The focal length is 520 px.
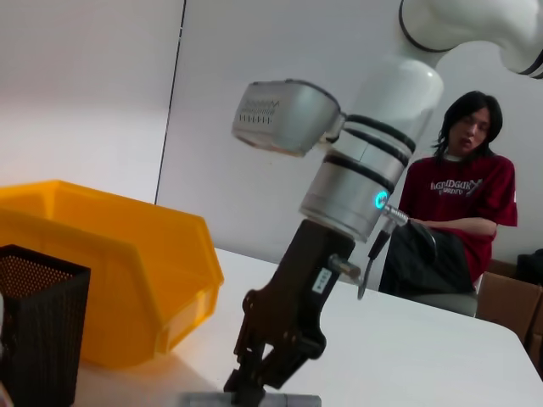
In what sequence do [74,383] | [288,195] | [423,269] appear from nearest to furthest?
[74,383] < [288,195] < [423,269]

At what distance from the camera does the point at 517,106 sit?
270.7 centimetres

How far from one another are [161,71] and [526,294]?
2.387 meters

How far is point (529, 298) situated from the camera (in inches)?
101.84

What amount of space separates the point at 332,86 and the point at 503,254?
2.452 meters

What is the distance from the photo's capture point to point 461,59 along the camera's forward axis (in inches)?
107.41

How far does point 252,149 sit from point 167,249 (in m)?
0.338

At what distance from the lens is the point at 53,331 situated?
34.9 centimetres

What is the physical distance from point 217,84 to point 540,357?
2495 mm

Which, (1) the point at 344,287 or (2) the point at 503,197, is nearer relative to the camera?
(1) the point at 344,287

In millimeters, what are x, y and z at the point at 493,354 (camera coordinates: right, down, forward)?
(284, 186, 652)

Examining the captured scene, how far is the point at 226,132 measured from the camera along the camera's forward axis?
849 mm

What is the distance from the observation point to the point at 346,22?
779 millimetres

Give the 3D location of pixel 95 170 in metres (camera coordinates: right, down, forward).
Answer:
(-0.228, -0.047, 0.694)

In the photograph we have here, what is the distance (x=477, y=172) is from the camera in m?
2.265

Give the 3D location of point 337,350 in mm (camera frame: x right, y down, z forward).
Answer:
(79, 160, 573)

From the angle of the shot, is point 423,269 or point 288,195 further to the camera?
point 423,269

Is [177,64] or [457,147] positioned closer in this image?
[177,64]

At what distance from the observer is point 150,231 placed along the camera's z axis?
0.549 m

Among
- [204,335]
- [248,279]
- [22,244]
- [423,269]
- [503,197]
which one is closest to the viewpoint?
[22,244]

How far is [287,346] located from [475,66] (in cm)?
272.4

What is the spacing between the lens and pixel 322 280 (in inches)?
14.13

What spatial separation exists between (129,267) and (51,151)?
25.1 cm
